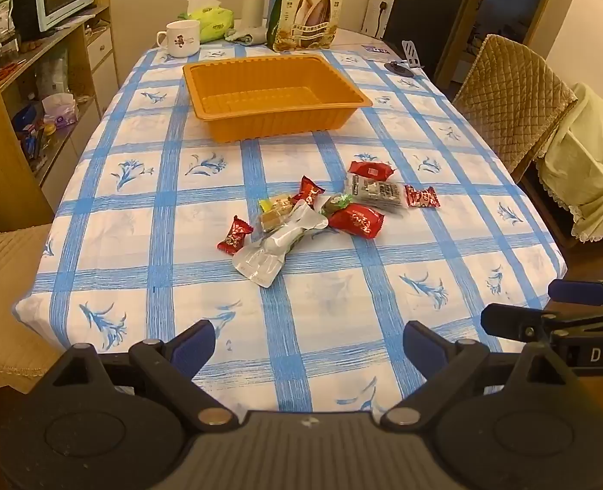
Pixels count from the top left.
I want to know how far the spot at pixel (89, 259) is from the camera.
Answer:
I'd say 0.314 m.
How much farther away does the orange tray at pixel (275, 94) sit than the spot at pixel (343, 371)?
Answer:
Around 0.285 m deeper.
What's the distance to the snacks at pixel (318, 215) from the camera position?
Answer:
That's 0.369 m.
Checking: how far is the spot at pixel (439, 22) from my camera right now?
Answer:
1.018 m from the camera.
Tell me the distance from the viewpoint to the spot at pixel (234, 296).
Answer:
Somewhere near 0.318 m.
